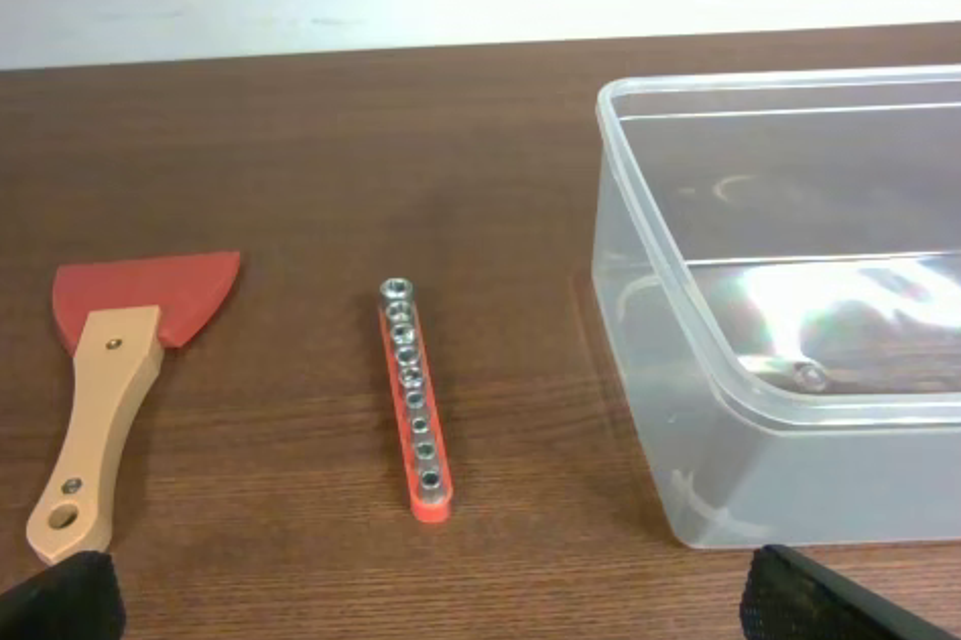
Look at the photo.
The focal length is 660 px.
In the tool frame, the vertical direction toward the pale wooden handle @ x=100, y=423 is down.
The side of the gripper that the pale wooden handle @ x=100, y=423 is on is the left.
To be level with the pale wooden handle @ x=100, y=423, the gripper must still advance 15.6 cm.
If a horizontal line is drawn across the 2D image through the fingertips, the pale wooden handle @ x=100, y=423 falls above it.
